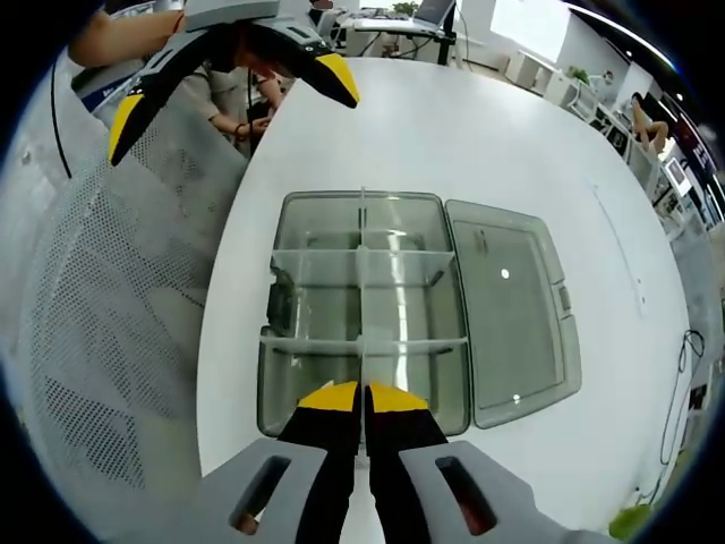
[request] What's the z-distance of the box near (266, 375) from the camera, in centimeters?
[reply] 11.6 centimeters
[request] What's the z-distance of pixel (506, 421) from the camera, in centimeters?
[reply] 10.8 centimeters
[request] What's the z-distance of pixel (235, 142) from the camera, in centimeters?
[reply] 64.5 centimeters
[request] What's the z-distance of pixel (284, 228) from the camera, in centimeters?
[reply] 15.5 centimeters
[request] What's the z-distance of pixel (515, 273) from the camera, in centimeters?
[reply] 16.4 centimeters
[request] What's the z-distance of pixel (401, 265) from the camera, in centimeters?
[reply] 15.4 centimeters
